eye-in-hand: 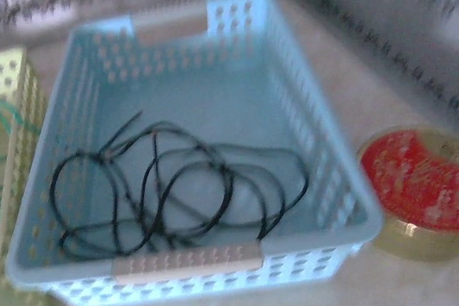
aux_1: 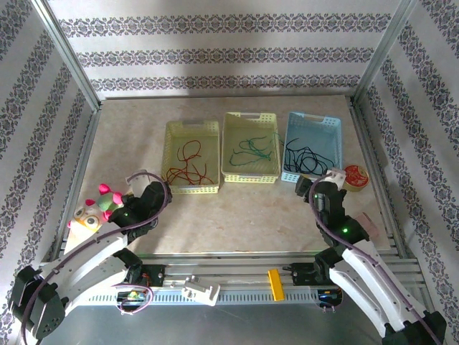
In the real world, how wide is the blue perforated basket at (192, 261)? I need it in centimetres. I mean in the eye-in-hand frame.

20.9

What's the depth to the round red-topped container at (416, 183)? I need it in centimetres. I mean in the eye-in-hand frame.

23.0

